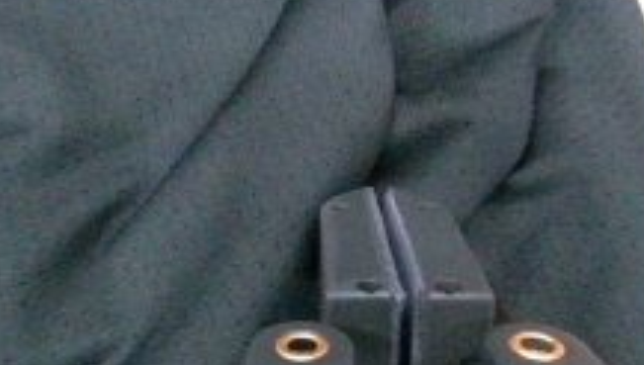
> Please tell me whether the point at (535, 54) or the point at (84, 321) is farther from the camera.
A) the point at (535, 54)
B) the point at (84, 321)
A
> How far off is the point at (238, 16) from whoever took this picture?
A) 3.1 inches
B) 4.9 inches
B
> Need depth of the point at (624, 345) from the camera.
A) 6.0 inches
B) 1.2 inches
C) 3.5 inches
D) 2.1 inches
C
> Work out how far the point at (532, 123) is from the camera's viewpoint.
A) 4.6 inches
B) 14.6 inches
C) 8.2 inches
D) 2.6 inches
A
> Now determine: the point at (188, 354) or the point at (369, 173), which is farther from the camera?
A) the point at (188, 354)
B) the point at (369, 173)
B
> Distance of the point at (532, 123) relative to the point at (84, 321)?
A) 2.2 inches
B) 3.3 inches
B
